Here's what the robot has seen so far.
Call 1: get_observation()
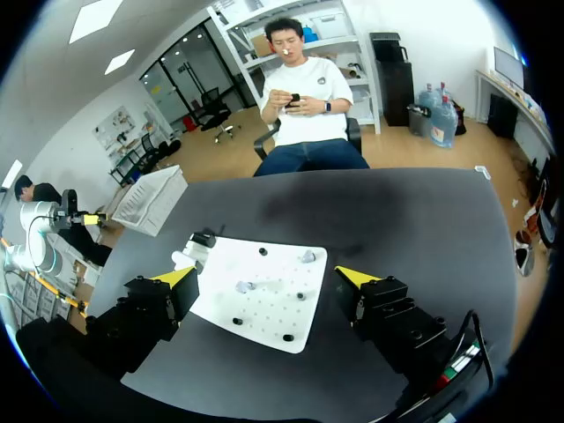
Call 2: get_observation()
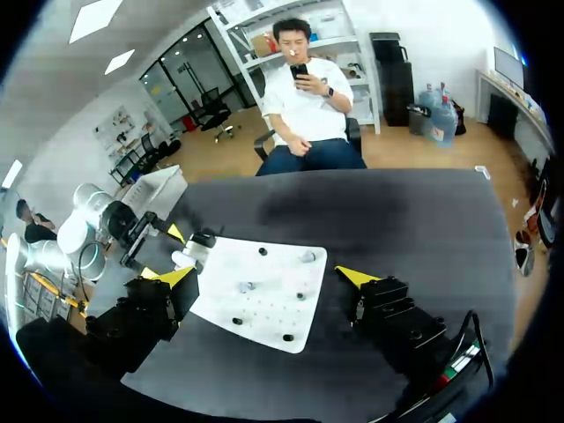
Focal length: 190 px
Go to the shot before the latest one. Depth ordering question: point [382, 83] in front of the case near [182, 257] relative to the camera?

Nope.

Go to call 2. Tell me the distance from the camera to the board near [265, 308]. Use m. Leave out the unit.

0.24

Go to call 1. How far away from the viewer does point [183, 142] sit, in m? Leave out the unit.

3.96

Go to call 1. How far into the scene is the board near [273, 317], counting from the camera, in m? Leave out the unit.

0.22

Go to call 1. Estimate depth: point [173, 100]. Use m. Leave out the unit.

3.68

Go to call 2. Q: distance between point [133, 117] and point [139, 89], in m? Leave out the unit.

0.86

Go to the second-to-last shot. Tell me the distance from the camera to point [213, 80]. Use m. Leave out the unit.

3.21

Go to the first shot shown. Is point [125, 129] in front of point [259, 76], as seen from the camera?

Nope.

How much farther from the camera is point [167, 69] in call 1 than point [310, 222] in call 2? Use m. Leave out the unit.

2.68

